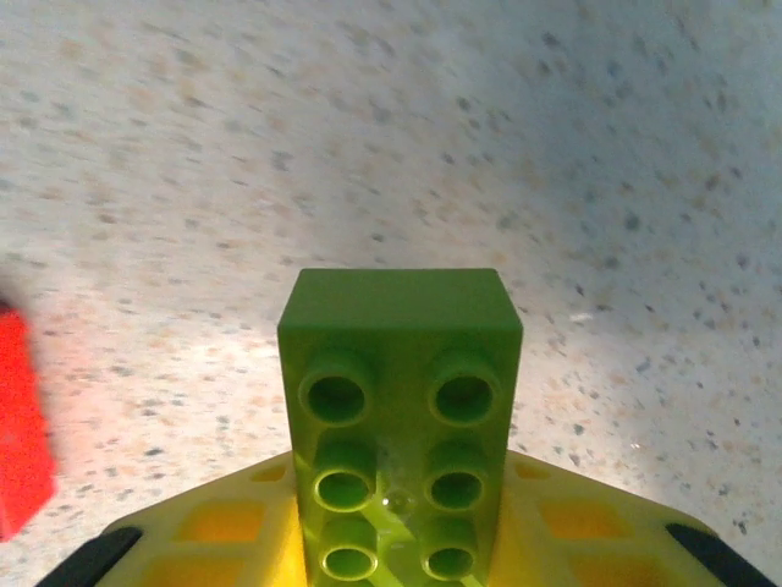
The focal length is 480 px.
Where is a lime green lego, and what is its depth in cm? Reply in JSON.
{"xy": [400, 360], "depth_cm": 6.7}
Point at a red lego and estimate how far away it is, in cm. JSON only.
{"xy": [26, 457], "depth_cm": 13.4}
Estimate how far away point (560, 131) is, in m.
0.10
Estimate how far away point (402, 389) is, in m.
0.07
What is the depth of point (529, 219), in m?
0.11
